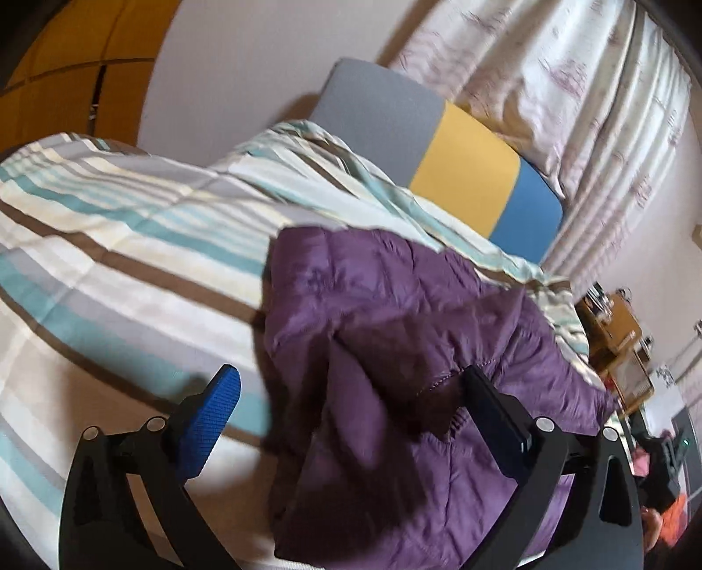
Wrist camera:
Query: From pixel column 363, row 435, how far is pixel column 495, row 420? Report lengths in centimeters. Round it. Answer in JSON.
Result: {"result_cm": 6}
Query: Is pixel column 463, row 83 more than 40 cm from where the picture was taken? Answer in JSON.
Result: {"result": true}
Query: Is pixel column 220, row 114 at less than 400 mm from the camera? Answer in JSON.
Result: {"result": false}
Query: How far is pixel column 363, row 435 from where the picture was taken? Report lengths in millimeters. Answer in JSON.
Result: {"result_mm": 118}
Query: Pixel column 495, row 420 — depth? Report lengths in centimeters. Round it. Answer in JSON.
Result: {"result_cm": 8}
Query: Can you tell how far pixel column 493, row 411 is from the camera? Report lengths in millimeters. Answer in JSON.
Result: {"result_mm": 80}
